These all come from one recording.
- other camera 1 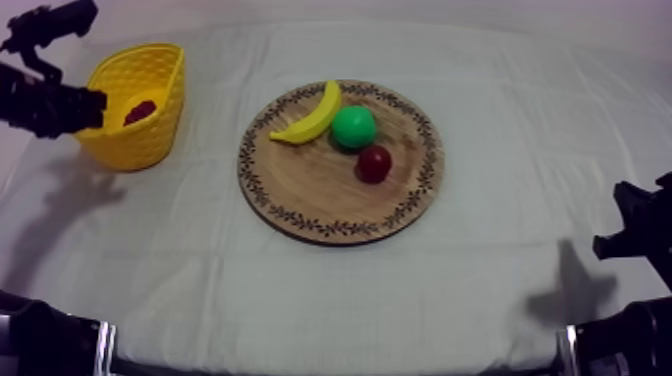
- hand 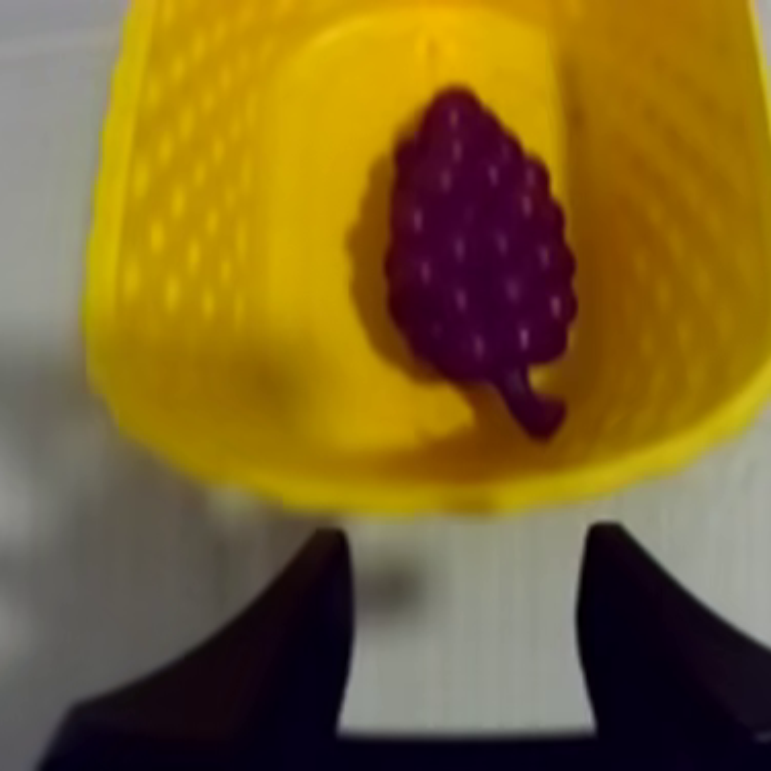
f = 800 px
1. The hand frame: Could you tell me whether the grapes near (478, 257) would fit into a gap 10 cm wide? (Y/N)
Y
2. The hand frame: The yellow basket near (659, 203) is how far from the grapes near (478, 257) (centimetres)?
I'd say 7.0 cm.
